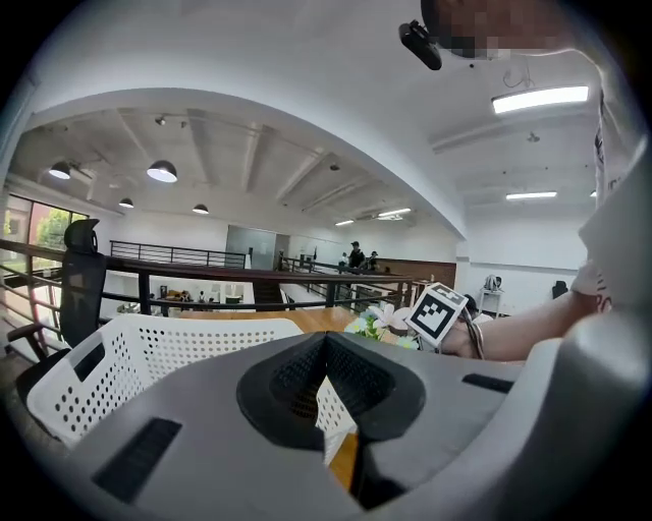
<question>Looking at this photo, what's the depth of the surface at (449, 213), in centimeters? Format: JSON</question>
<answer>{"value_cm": 257.8}</answer>
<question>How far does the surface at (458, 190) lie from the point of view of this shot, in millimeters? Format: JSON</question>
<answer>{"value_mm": 3045}</answer>
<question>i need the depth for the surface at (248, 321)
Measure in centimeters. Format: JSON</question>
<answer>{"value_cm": 27.5}</answer>
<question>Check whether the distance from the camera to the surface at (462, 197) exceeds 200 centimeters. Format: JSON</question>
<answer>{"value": true}</answer>
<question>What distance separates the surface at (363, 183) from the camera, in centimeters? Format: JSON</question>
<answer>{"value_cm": 409.9}</answer>
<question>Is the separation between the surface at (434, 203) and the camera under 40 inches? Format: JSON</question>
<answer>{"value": false}</answer>
